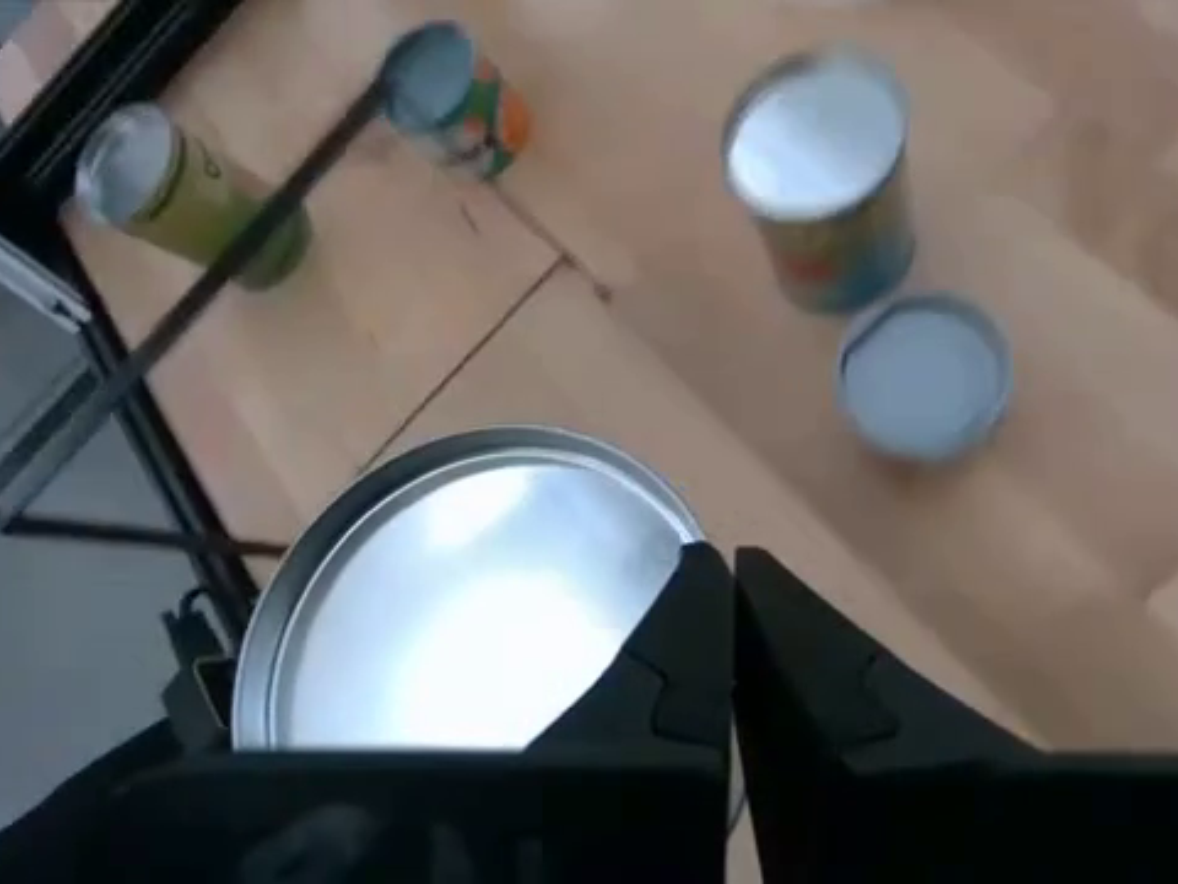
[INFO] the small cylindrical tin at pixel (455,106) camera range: 16 inches
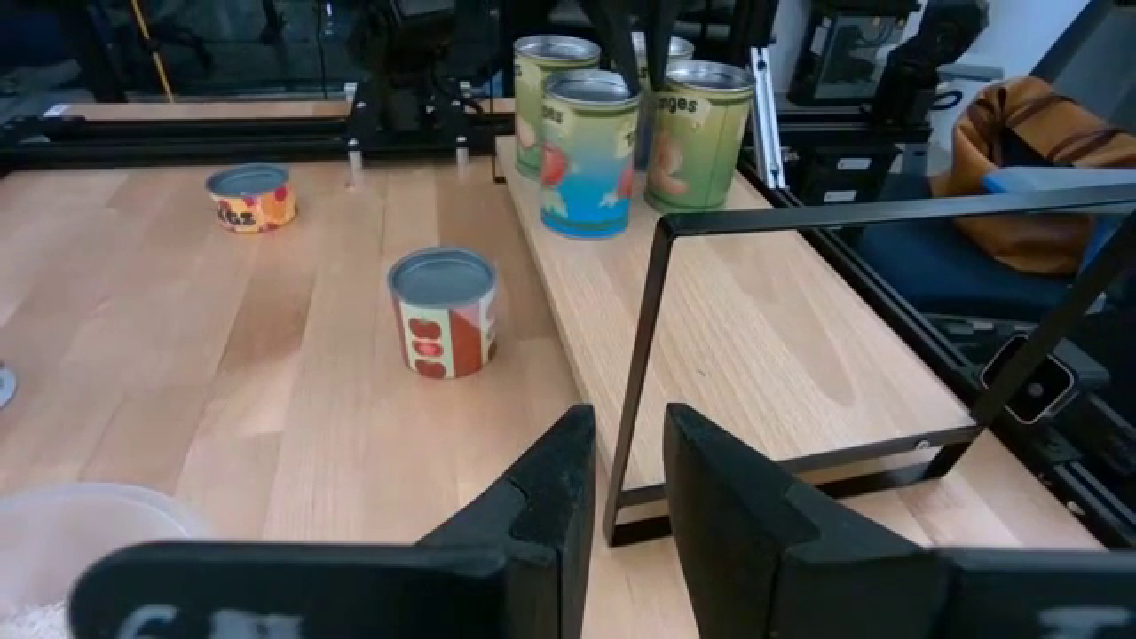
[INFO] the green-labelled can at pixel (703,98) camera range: 15 inches
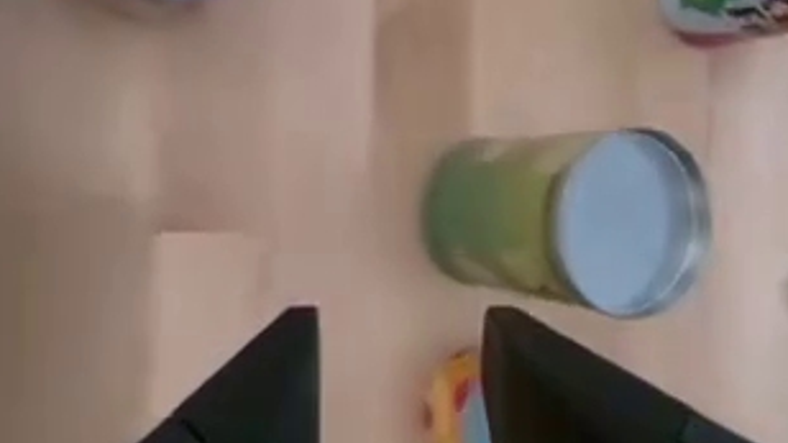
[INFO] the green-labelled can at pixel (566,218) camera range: 11 inches
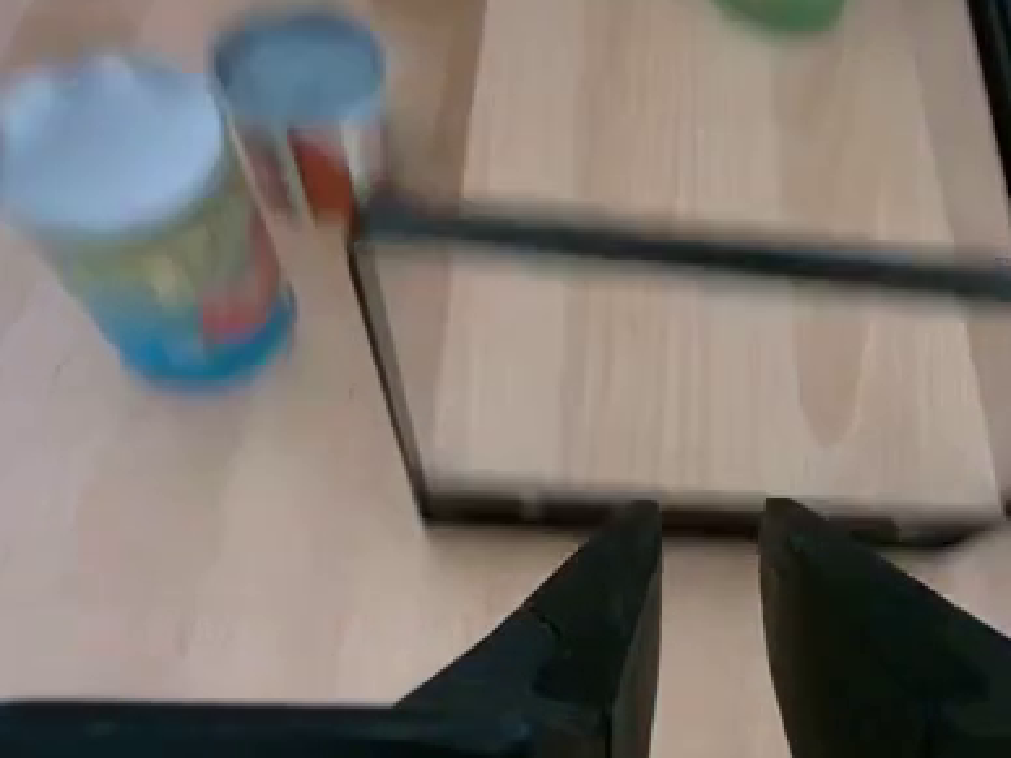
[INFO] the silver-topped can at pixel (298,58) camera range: 13 inches
